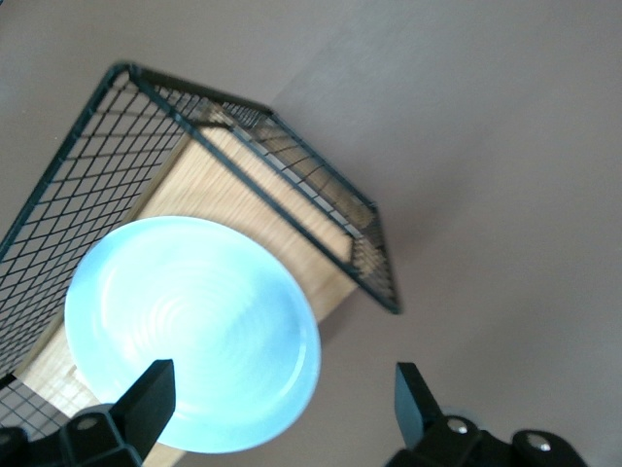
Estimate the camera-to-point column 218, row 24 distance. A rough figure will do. Maybe 15 inches.
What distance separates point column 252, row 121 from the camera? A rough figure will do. Approximately 12 inches.
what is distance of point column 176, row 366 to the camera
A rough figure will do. 11 inches.
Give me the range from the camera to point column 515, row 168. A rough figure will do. The depth is 15 inches.
